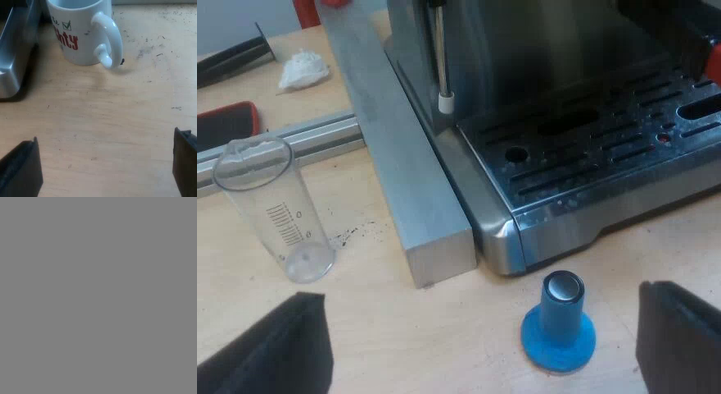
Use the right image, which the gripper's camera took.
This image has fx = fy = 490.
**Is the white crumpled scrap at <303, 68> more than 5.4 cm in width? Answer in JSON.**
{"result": false}

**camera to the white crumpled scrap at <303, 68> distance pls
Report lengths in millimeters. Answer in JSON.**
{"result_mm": 558}

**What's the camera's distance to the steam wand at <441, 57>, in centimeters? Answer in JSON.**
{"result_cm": 37.1}

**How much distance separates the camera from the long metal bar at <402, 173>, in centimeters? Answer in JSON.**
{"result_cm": 39.6}

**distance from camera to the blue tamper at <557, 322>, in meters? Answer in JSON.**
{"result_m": 0.306}

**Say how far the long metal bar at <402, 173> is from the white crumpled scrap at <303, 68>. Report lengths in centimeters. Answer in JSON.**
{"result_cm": 24.4}

